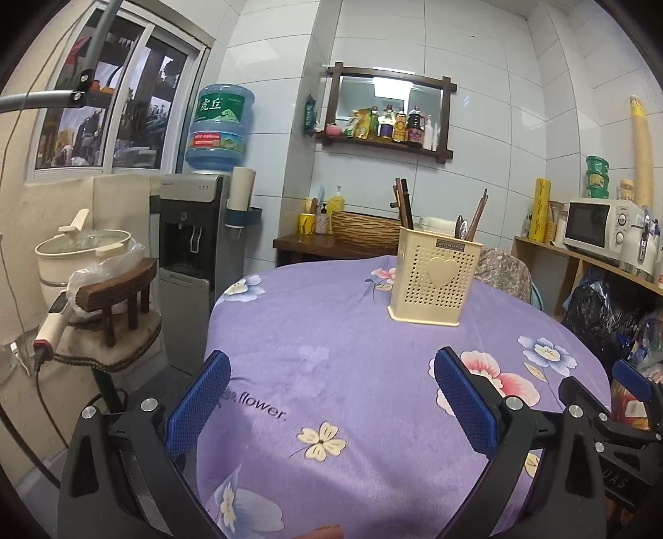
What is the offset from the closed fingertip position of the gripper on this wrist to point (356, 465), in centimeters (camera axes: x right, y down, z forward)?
(1.8, 10.8, 2.5)

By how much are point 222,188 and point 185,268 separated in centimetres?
38.1

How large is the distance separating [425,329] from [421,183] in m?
1.153

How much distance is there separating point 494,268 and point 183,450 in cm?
110.6

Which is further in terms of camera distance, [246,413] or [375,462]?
[246,413]

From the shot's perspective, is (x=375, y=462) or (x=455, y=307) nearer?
(x=375, y=462)

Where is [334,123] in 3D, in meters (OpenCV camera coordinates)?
(0.013, -0.894, 1.280)

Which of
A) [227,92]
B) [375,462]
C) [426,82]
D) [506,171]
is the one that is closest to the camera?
[375,462]

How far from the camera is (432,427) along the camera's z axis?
196 millimetres

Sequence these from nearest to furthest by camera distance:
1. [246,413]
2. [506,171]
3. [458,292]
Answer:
1. [246,413]
2. [458,292]
3. [506,171]

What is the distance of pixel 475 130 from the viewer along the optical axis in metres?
1.144

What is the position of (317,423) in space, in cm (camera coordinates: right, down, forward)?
(-1.3, 12.5, 19.5)

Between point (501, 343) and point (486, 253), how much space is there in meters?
0.726

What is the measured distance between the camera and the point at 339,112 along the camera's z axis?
1288 millimetres

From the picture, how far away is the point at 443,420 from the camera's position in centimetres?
20.5

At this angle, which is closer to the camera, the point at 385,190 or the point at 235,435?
the point at 235,435

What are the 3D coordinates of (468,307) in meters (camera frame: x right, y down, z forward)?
(0.309, 0.065, 0.517)

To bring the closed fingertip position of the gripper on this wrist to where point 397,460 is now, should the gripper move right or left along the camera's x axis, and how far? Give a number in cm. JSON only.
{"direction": "right", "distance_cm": 5.2}

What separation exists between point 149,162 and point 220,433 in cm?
119.0

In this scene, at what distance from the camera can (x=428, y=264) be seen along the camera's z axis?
0.387 meters

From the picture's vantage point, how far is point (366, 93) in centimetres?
122.0

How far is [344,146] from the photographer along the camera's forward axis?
52.36 inches

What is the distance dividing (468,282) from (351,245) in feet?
2.364

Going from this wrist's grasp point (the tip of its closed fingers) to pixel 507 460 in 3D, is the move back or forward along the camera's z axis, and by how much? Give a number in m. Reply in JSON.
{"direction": "back", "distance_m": 0.092}

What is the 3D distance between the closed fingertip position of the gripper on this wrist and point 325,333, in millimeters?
225

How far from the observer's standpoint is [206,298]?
93.1cm

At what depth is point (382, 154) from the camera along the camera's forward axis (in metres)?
1.303
